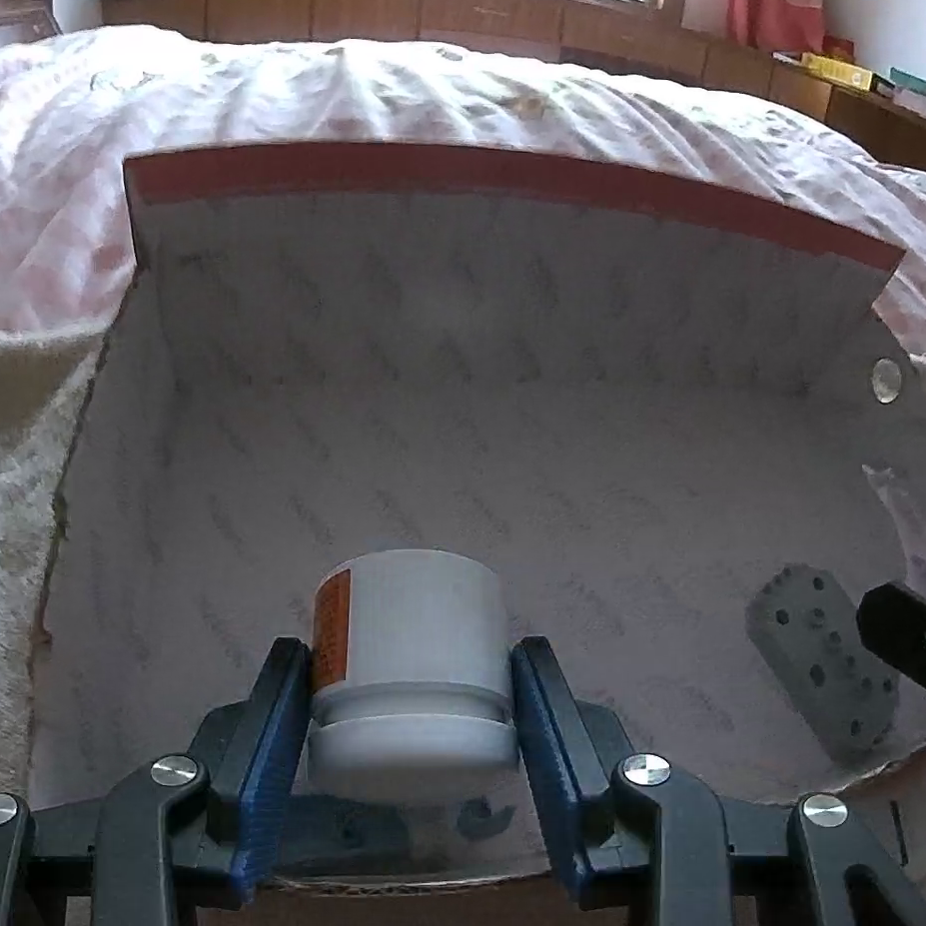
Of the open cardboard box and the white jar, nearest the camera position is the white jar.
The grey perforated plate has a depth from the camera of 15.4 cm.
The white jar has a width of 3.6 cm.
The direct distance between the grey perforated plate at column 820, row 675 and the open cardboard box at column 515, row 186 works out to 17.4 cm.
